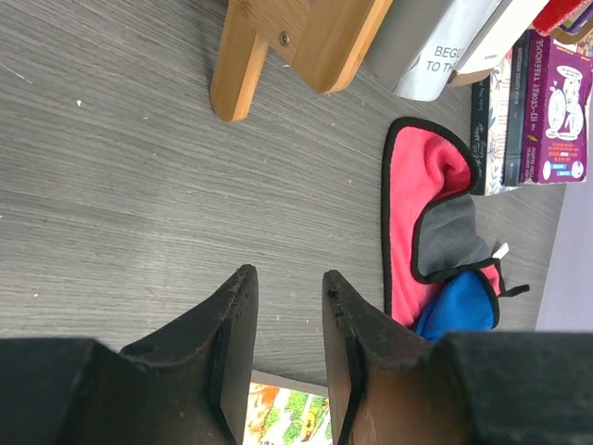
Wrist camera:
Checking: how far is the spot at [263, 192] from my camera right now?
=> The spot at [263, 192] sits about 30.6 cm away.
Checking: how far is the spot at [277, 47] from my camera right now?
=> The spot at [277, 47] sits about 20.1 cm away.
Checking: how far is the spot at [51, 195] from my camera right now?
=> The spot at [51, 195] sits about 21.5 cm away.
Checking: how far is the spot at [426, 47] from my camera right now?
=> The spot at [426, 47] sits about 16.2 cm away.
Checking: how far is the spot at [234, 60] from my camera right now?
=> The spot at [234, 60] sits about 23.3 cm away.
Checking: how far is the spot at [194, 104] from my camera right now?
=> The spot at [194, 104] sits about 26.1 cm away.
